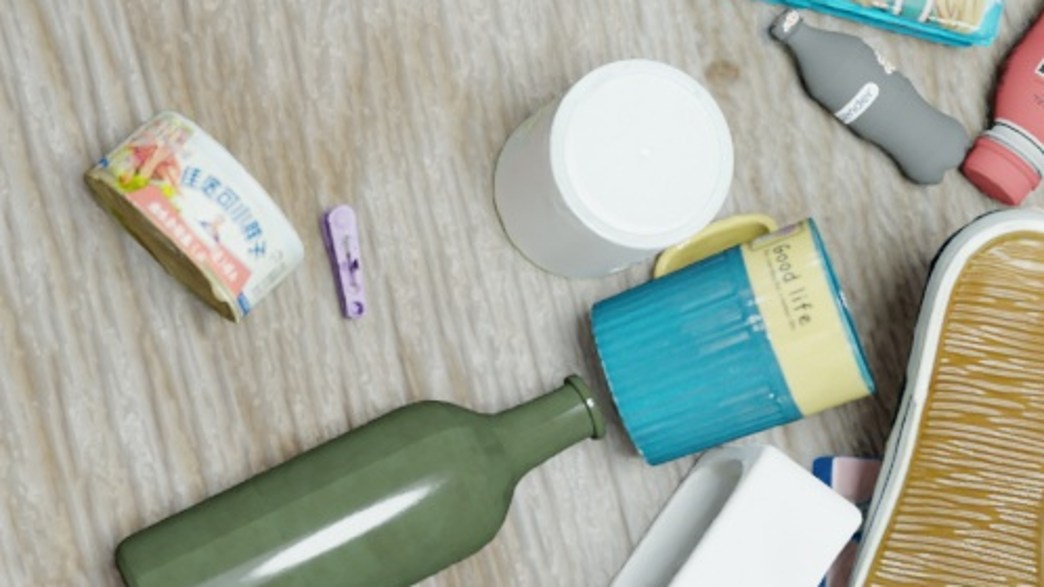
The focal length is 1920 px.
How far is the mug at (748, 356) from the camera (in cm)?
85.9
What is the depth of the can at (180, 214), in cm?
79.2
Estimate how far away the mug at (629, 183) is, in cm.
84.0
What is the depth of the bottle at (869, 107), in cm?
92.0
